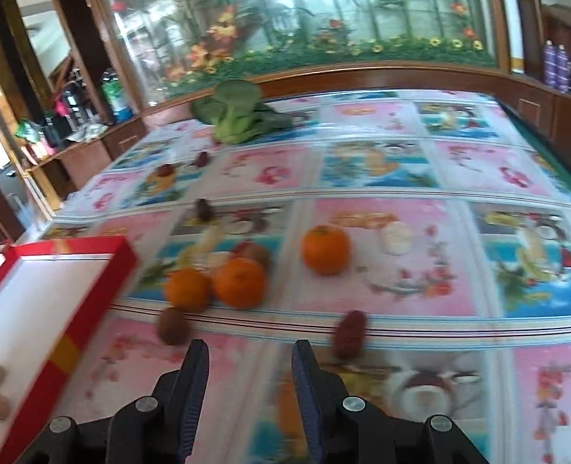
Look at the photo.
distance camera to the spot at pixel (83, 95) = 56.0 inches.
the red-rimmed white box seen at (79, 311) distance from viewpoint = 7.2 inches.
the spot at pixel (323, 23) or the spot at pixel (363, 262) farther away = The spot at pixel (323, 23).
viewer distance to the spot at pixel (22, 138) = 52.6 inches.
depth reading for the spot at pixel (187, 308) = 7.3 inches.
